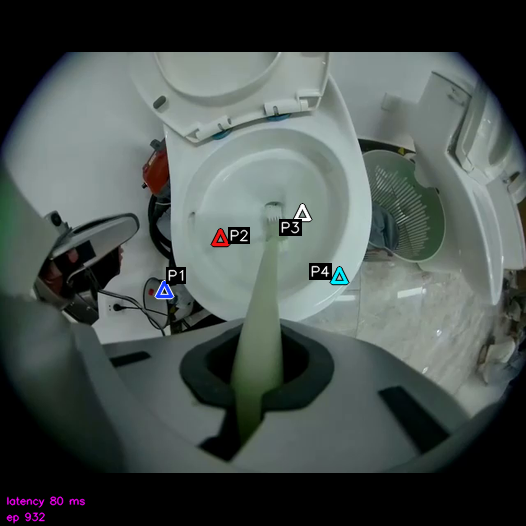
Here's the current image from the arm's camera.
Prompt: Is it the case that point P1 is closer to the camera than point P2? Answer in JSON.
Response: {"value": false}

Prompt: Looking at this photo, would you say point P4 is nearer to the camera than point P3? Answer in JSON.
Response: {"value": true}

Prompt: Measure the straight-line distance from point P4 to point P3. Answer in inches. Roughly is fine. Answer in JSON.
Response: {"value_in": 8}

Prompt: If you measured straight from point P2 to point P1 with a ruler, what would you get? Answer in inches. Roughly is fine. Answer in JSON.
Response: {"value_in": 14}

